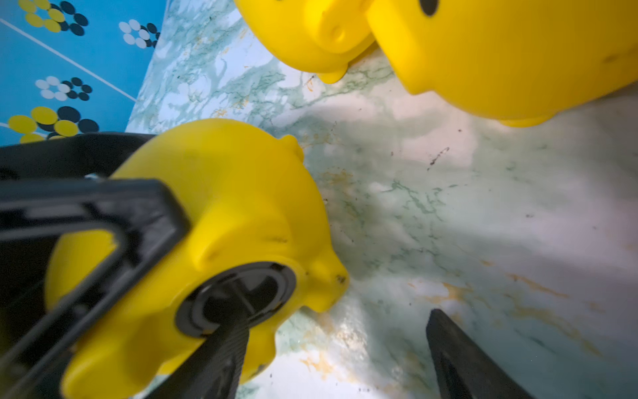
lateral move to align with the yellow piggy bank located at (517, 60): Right by 49mm
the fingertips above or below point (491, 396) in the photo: Above
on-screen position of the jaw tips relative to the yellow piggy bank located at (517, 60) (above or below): Below
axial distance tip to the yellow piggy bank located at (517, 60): 6mm
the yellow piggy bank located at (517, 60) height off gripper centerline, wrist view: Up by 91mm
